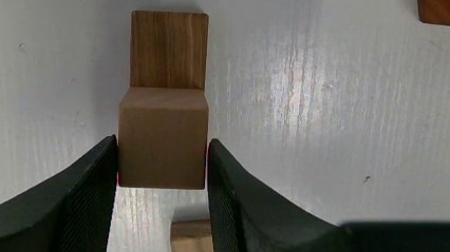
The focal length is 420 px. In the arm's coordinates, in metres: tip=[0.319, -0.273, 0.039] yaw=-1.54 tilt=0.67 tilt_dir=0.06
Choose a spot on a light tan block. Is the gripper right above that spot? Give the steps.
Light tan block: at (163, 120)
Going straight down, the gripper lands at: (160, 146)
Error right in the image ≈ 0.001 m
Error up in the image ≈ 0.012 m
Image right, in the arm's axes = (cos(yaw), sin(yaw)) = (cos(-1.54), sin(-1.54)) = (0.031, -1.000)
Image up, in the arm's axes = (-sin(yaw), cos(yaw)) = (1.000, 0.031)
Move = error right × image right + error up × image up = 0.001 × (0.031, -1.000) + 0.012 × (1.000, 0.031) = (0.012, -0.001) m
Goal = tip + move = (0.319, -0.273) + (0.012, -0.001) = (0.331, -0.274) m
Length of the move = √(0.012² + (-0.001)²) = 0.012 m
Lined up (within 0.02 m)? 0.012 < 0.02, so yes
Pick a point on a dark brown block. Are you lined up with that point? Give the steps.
Dark brown block: at (168, 58)
Going straight down, the gripper lands at: (160, 146)
Error right in the image ≈ 0.002 m
Error up in the image ≈ 0.029 m
Image right, in the arm's axes = (cos(yaw), sin(yaw)) = (cos(-1.54), sin(-1.54)) = (0.031, -1.000)
Image up, in the arm's axes = (-sin(yaw), cos(yaw)) = (1.000, 0.031)
Move = error right × image right + error up × image up = 0.002 × (0.031, -1.000) + 0.029 × (1.000, 0.031) = (0.029, -0.001) m
Goal = tip + move = (0.319, -0.273) + (0.029, -0.001) = (0.348, -0.274) m
Length of the move = √(0.029² + (-0.001)²) = 0.029 m
Lined up (within 0.02 m)? 0.029 ≥ 0.02, so no
